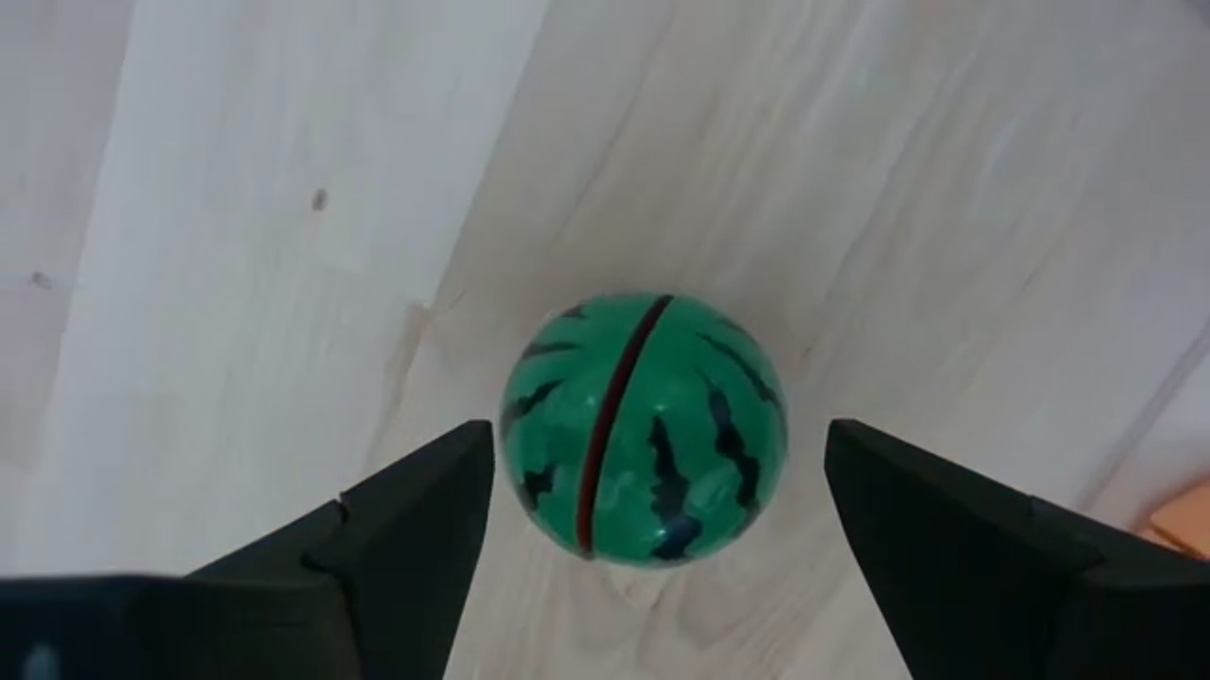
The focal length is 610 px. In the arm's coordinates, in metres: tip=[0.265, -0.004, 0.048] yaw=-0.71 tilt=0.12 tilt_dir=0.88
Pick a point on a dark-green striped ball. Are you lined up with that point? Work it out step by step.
Dark-green striped ball: pixel (643, 454)
Going straight down, the gripper lands at: (664, 444)
Offset right in the image ~ -0.004 m
Offset up in the image ~ -0.002 m
Image right, in the arm's axes = (cos(yaw), sin(yaw)) = (cos(-0.71), sin(-0.71)) = (0.758, -0.652)
Image up, in the arm's axes = (-sin(yaw), cos(yaw)) = (0.652, 0.758)
Move = offset right * image right + offset up * image up = -0.004 * (0.758, -0.652) + (-0.002) * (0.652, 0.758) = (-0.004, 0.001) m
Goal = tip + move = (0.265, -0.004) + (-0.004, 0.001) = (0.261, -0.003) m
Length of the move = sqrt((-0.004)**2 + 0.001**2) = 0.004 m
Lined up (within 0.02 m)? 0.004 < 0.02, so yes
